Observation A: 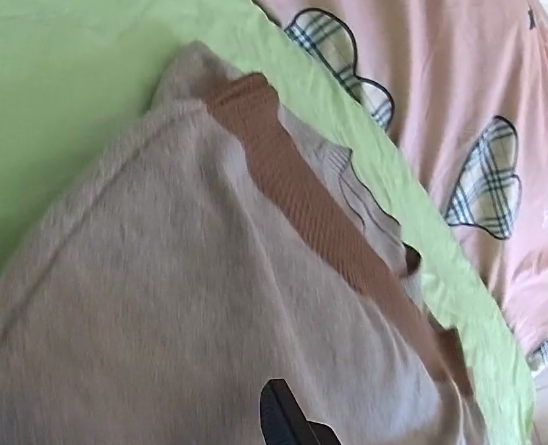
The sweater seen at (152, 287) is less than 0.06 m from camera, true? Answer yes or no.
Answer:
no
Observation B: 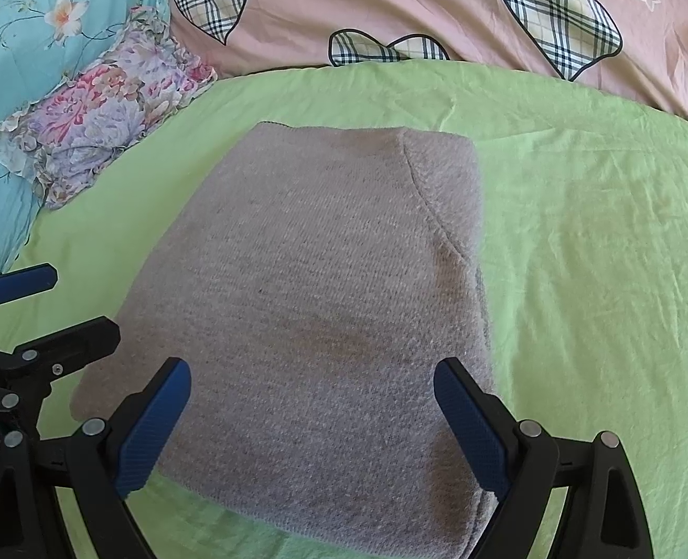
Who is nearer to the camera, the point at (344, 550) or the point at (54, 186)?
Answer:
That's the point at (344, 550).
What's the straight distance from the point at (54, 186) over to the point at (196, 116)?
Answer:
0.301 m
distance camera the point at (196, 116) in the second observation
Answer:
Estimated at 0.458 m.
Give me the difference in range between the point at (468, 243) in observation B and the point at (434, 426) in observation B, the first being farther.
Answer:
Roughly 0.050 m.
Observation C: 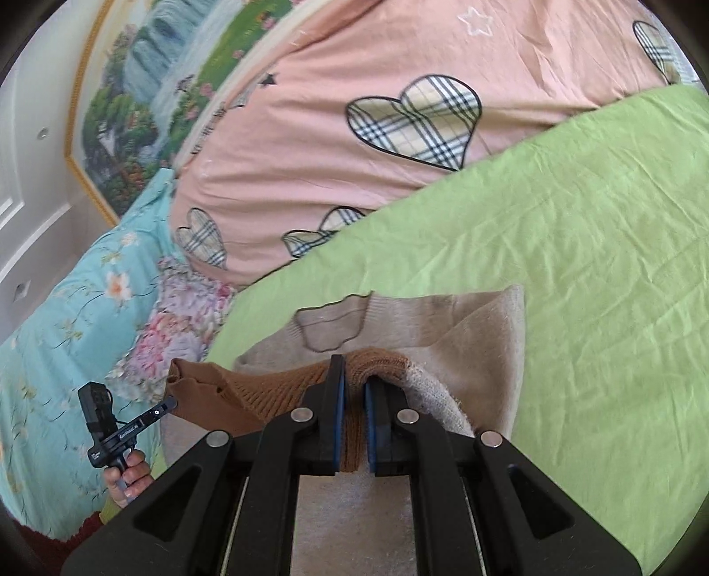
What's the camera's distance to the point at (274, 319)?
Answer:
Estimated at 0.510 m.
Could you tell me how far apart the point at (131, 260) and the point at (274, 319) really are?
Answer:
0.527 m
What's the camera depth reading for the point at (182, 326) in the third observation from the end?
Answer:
It's roughly 0.121 m from the lens.
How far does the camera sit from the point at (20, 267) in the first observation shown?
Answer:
About 0.093 m.
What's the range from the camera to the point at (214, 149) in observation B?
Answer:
I'd estimate 0.374 m.
